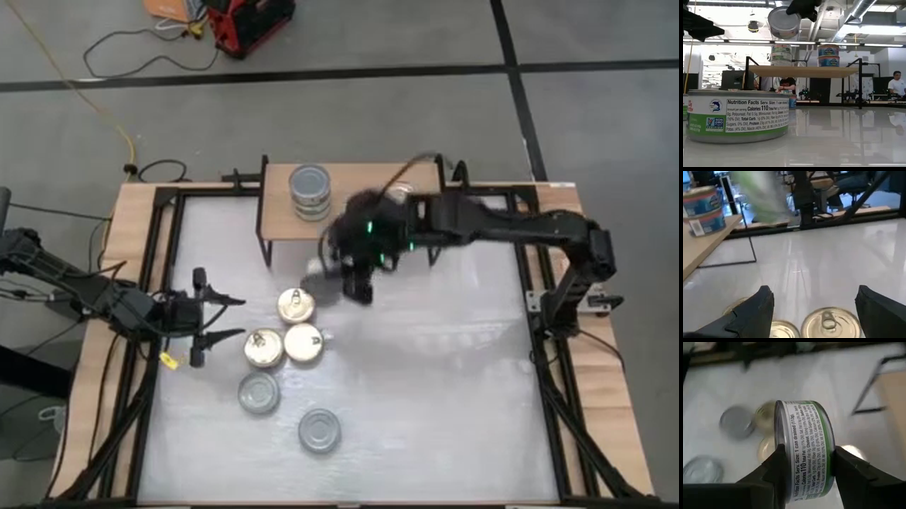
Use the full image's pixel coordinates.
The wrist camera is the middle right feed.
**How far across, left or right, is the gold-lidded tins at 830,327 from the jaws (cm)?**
3.8 cm right to line up with the gold-lidded tins at 830,327.

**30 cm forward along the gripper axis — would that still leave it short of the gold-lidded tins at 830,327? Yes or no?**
no

